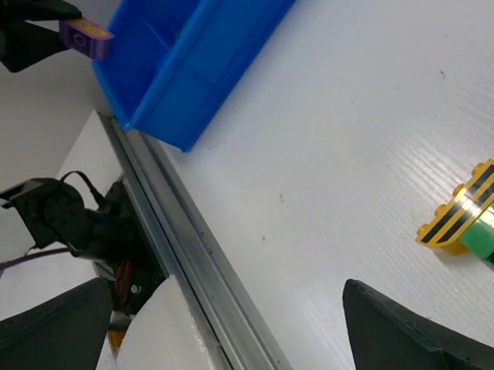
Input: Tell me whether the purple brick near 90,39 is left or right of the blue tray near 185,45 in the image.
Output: Left
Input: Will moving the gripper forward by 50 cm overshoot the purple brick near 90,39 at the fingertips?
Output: Yes
